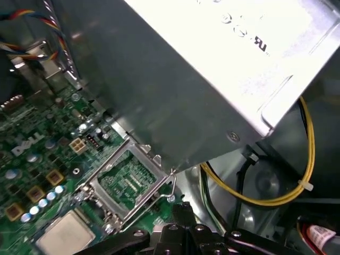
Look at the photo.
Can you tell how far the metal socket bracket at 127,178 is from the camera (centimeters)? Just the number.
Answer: 19.2
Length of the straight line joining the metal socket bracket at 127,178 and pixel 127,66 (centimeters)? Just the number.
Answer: 11.4
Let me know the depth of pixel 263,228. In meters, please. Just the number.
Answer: 0.211
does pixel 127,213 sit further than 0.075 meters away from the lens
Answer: yes
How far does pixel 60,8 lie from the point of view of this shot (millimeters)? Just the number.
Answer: 120
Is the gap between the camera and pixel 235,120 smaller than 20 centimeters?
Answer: yes
